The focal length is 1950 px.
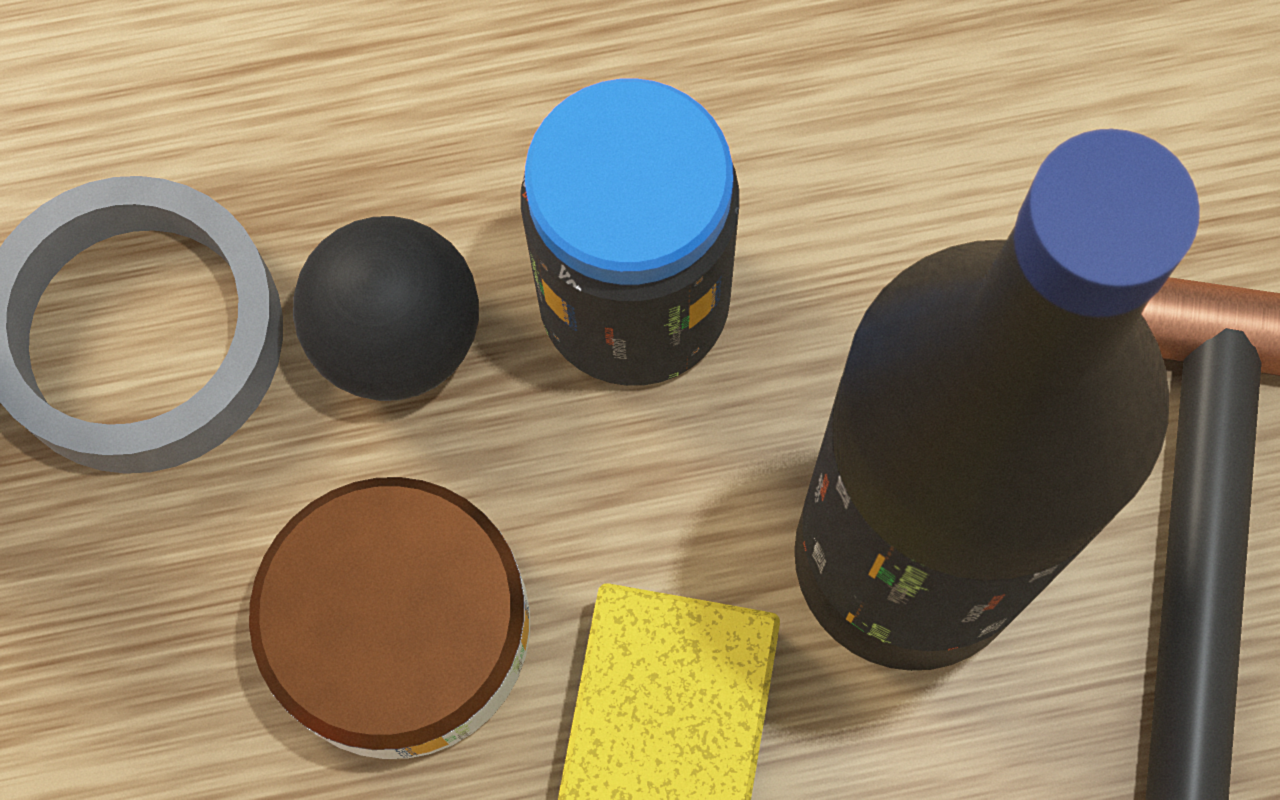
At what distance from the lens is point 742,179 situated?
674 mm

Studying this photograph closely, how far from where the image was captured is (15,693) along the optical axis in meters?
0.627

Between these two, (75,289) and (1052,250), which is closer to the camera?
(1052,250)

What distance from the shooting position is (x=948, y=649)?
586mm

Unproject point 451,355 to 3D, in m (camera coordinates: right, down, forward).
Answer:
(-0.060, -0.014, 0.619)

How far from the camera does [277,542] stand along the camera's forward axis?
0.606m

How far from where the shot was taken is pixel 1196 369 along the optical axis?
24.86 inches

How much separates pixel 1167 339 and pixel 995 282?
0.268m

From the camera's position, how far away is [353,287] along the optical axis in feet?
1.976

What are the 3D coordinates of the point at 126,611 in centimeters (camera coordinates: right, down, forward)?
(-16.7, 6.9, 63.4)

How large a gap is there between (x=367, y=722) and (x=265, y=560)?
0.199ft

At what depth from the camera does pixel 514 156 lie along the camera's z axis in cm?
67.8

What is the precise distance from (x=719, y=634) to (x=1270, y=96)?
0.903 ft

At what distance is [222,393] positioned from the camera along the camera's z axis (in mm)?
630

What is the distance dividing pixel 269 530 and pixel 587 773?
0.137 metres

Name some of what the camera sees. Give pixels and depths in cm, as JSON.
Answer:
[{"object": "jar", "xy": [631, 230], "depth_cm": 55.1}, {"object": "can", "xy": [390, 618], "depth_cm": 59.7}]

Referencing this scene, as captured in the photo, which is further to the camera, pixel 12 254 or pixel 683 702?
pixel 12 254

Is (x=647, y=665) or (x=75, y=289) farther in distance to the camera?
(x=75, y=289)
